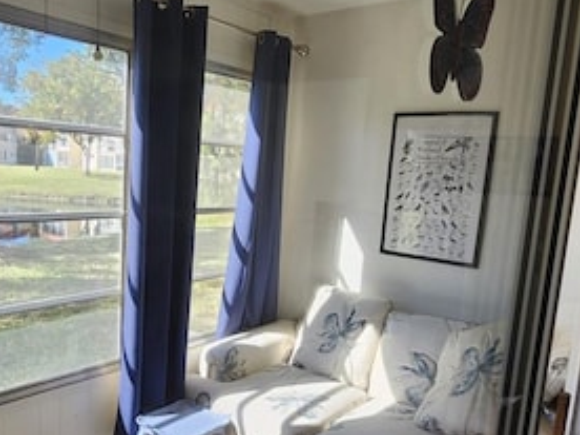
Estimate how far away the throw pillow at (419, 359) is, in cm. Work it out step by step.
Edges: (429, 315), (395, 404)
Real size ≈ 28.1 cm
Size in pixels = √((429 - 395)² + (404 - 315)²) = 95 px
Focal length ≈ 510 px
Distance from the camera = focal length × real size / size in pixels = 510 × 28.1 / 95 = 150.9 cm
